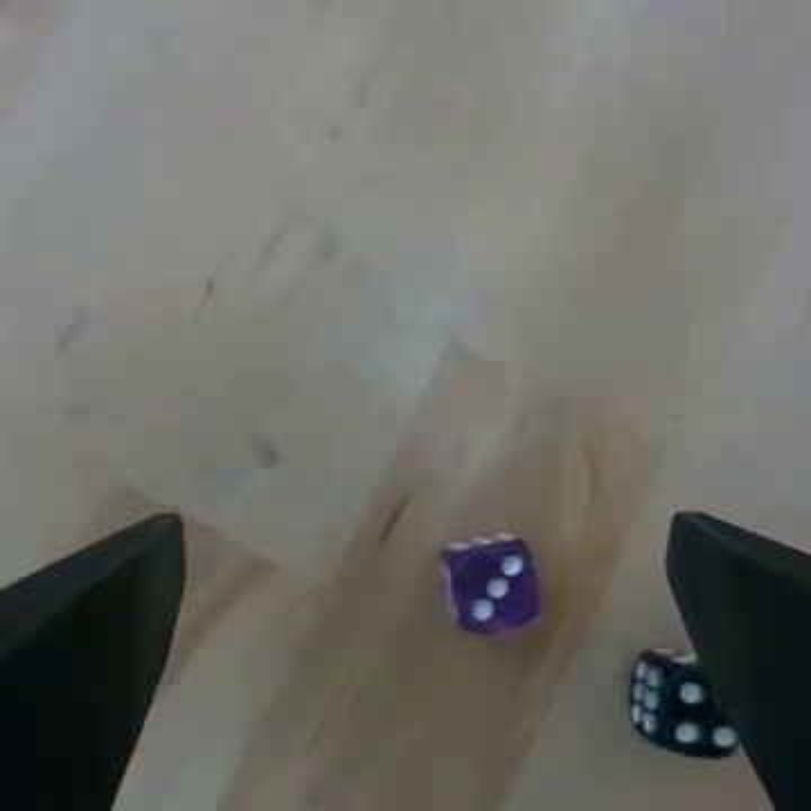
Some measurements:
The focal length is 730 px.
Query: If a gripper meant to grasp the leftmost of the small black die @ (x=679, y=719) or the tiny purple die @ (x=487, y=564) in the image slipped onto the other one, which did it end up grasping?
[A] the tiny purple die
[B] the small black die
Result: B
Query: Which way, right or left in the camera's view, would the small black die @ (x=679, y=719) move if kicked on the side turned toward the tiny purple die @ (x=487, y=564)?
[A] right
[B] left
Result: A
Query: If the items were listed from top to bottom as they appear in the image, would the tiny purple die @ (x=487, y=564) come after the small black die @ (x=679, y=719)?
[A] no
[B] yes
Result: A
